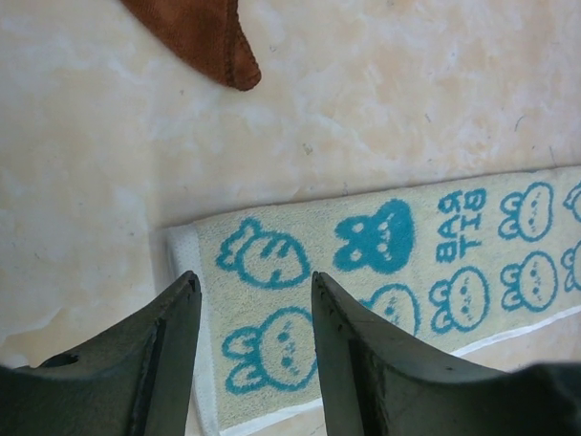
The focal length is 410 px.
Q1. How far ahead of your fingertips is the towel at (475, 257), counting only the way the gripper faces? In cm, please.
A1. approximately 10.7 centimeters

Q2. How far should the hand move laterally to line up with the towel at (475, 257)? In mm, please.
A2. 170 millimeters right

